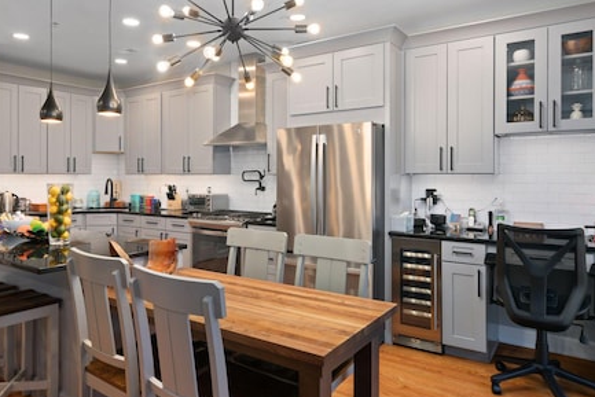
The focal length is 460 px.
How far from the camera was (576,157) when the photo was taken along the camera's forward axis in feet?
12.0

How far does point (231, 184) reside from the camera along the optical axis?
562cm

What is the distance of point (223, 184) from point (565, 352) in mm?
3890

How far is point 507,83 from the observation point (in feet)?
12.1

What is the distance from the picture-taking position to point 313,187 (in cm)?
400

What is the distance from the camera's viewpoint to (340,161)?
153 inches

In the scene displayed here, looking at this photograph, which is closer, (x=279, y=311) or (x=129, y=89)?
(x=279, y=311)

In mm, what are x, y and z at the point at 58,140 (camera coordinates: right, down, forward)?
(-3049, -733, 5663)

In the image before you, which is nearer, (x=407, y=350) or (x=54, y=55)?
(x=407, y=350)

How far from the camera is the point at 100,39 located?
4482 millimetres

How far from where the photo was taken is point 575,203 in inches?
145

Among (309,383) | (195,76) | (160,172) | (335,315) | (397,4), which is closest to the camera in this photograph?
(309,383)

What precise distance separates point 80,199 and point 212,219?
243cm

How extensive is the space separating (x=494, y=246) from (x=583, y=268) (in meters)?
0.70

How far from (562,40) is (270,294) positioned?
9.62 feet

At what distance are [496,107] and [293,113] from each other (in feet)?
5.82

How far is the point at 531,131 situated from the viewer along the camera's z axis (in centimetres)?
359

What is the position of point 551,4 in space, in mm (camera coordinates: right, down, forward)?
(1918, -1467, 3606)

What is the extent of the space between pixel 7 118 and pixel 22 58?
0.72 meters

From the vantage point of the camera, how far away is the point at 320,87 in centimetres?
427

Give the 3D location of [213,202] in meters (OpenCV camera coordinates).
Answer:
(-1.02, 0.05, 5.45)

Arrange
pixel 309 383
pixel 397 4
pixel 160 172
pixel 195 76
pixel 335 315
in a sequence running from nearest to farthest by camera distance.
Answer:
pixel 309 383 < pixel 335 315 < pixel 195 76 < pixel 397 4 < pixel 160 172

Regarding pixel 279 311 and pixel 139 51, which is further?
pixel 139 51
